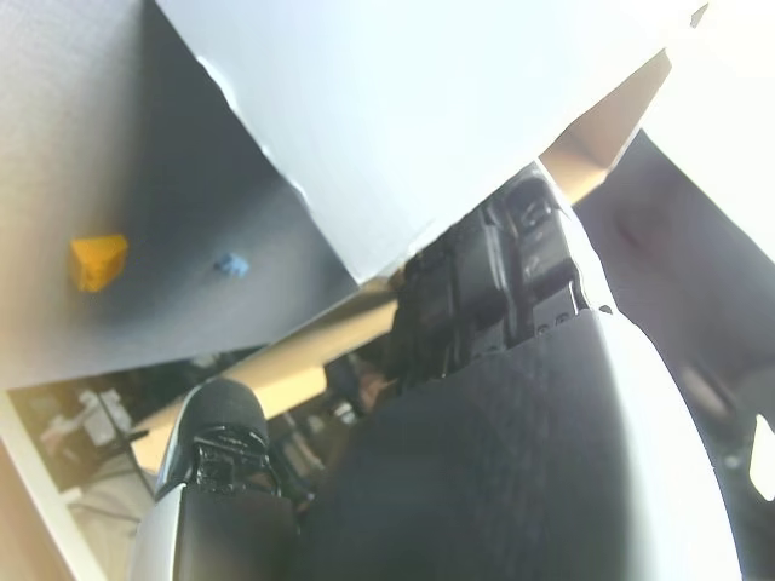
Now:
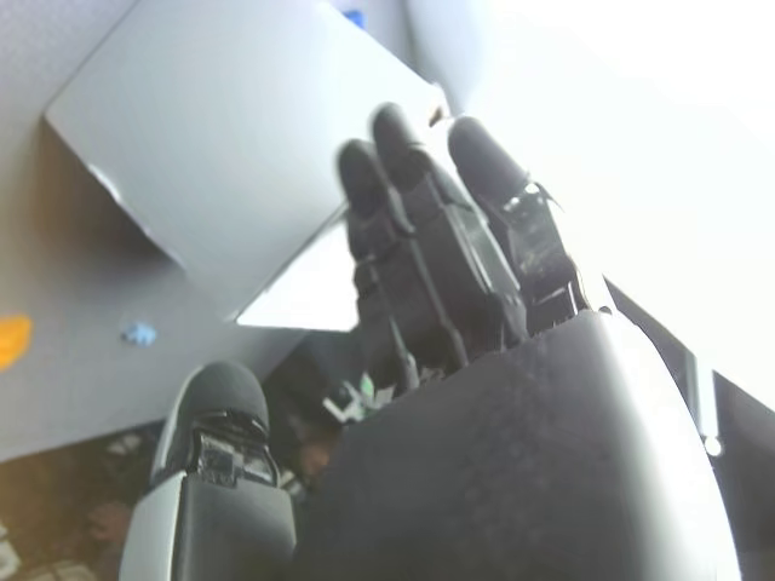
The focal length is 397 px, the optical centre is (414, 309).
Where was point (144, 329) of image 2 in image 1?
[238, 261]
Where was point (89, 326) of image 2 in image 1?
[184, 252]
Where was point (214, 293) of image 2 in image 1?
[345, 243]
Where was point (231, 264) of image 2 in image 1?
[371, 206]
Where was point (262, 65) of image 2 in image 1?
out of view
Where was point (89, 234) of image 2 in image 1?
[190, 151]
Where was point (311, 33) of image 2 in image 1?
out of view
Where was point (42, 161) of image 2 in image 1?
[145, 53]
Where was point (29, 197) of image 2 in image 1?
[129, 99]
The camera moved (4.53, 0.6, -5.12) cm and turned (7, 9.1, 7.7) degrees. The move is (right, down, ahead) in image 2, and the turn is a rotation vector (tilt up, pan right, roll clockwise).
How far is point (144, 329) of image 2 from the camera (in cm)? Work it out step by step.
Same point in image 1: (238, 261)
Lens distortion: small
Without the rotation = (238, 261) rotated by (-7, -9.1, -7.7) degrees = (155, 338)
Parallax in x = 155 - 144 = 11 px
Pixels from centre = 155 - 414 = -259 px
Depth = (focal length · move right - pixels from centre · move ahead) / parallax = (397 · 4.53 - (-259) · (-5.12)) / 11 = (1798.41 - 1326.08) / 11 = 472.33 / 11 = 42.9 cm
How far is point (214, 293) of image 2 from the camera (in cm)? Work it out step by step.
Same point in image 1: (345, 243)
Lens distortion: small
Without the rotation = (345, 243) rotated by (-7, -9.1, -7.7) degrees = (274, 305)
Parallax in x = 274 - 214 = 60 px
Pixels from centre = 274 - 414 = -140 px
Depth = (focal length · move right - pixels from centre · move ahead) / parallax = (397 · 4.53 - (-140) · (-5.12)) / 60 = (1798.41 - 716.8) / 60 = 1081.61 / 60 = 18.0 cm
